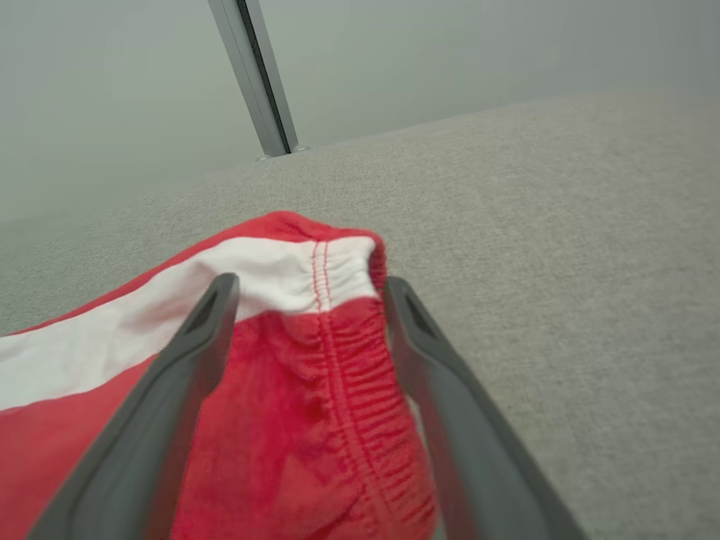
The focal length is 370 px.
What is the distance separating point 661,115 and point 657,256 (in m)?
0.156

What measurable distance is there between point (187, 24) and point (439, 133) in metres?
0.425

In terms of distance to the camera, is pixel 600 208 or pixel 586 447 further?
pixel 600 208

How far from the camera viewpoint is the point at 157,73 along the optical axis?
0.515 meters

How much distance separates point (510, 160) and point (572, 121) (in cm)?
7.4

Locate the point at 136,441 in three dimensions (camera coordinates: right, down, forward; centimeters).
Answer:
(-3.8, 2.9, 5.7)

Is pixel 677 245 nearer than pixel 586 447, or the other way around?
pixel 586 447

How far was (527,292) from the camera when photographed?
16.8cm

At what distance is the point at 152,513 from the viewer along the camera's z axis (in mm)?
53

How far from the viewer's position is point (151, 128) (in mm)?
568

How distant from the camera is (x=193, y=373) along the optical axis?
0.240 ft

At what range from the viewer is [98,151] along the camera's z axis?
58.3cm

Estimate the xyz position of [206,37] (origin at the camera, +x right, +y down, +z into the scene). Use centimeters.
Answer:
(-22.0, -33.6, 49.4)

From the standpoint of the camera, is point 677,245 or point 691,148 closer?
point 677,245

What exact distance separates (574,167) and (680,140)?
0.071 m

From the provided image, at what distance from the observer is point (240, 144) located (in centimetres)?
60.2

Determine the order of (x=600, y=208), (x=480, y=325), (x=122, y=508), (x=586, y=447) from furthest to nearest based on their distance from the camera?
1. (x=600, y=208)
2. (x=480, y=325)
3. (x=586, y=447)
4. (x=122, y=508)

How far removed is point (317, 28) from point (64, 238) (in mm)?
432

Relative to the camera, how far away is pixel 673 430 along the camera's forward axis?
124mm

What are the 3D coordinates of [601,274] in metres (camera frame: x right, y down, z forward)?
(0.103, 0.002, 0.170)

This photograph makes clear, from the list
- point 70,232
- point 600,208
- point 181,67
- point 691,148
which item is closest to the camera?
point 600,208

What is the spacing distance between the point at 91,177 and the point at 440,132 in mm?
642

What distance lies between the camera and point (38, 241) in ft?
0.939
